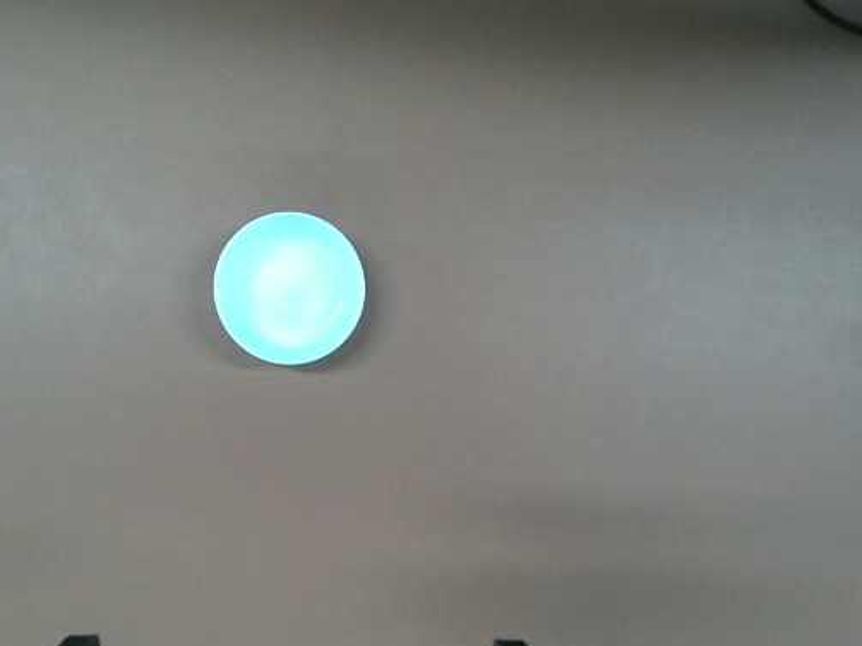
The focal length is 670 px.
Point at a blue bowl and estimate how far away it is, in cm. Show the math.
Location: (292, 288)
Endpoints: (235, 233), (343, 341)
Apparent size = sqrt((343 - 235)^2 + (341 - 233)^2) = 153 px
Physical size ≈ 12.5 cm
Distance from the camera = focal length * physical size / apparent size = 670 * 12.5 / 153 = 54.7 cm
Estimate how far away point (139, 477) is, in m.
0.586
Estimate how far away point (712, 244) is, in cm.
58.0
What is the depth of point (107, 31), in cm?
54.4
